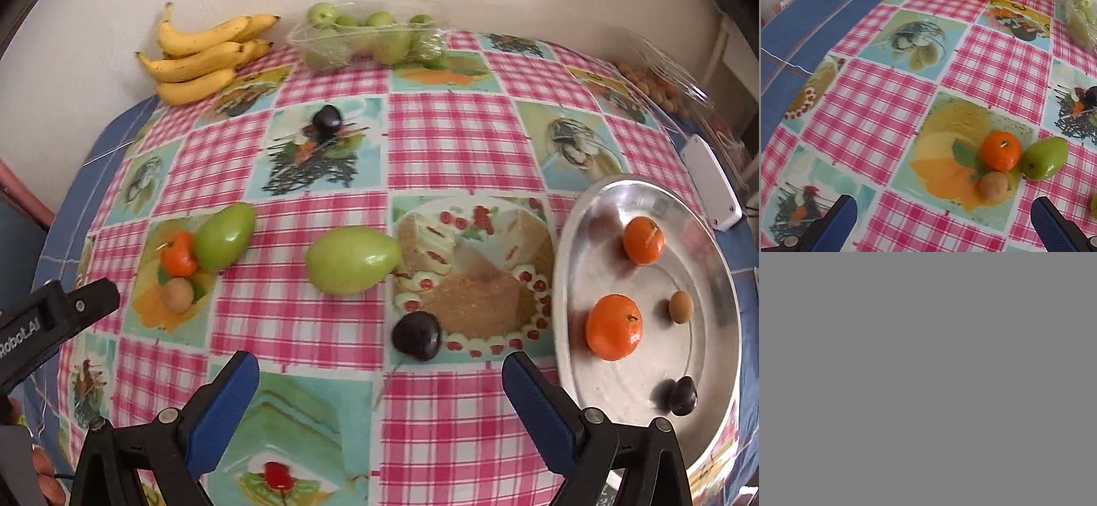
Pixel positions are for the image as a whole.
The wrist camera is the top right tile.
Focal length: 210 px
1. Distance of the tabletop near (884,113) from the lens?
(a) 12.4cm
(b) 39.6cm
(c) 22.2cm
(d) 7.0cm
(c) 22.2cm
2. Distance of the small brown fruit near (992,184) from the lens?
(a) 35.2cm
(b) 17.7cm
(b) 17.7cm
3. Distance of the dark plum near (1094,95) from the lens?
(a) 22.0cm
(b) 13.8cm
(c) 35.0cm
(a) 22.0cm
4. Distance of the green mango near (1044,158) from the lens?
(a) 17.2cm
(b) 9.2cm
(a) 17.2cm
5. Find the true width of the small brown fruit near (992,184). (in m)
0.027m
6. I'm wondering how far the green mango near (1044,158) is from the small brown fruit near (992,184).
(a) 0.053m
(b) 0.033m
(a) 0.053m
